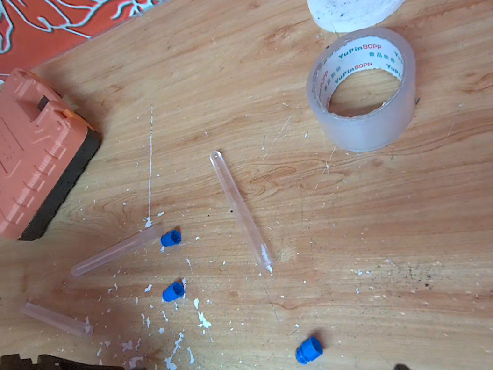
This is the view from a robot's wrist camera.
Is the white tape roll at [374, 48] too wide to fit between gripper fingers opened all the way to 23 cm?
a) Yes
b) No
b)
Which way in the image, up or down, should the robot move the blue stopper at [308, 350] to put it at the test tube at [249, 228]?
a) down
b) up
b)
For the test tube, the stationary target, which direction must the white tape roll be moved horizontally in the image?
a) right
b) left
b)
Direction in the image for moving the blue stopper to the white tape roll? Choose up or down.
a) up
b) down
a)
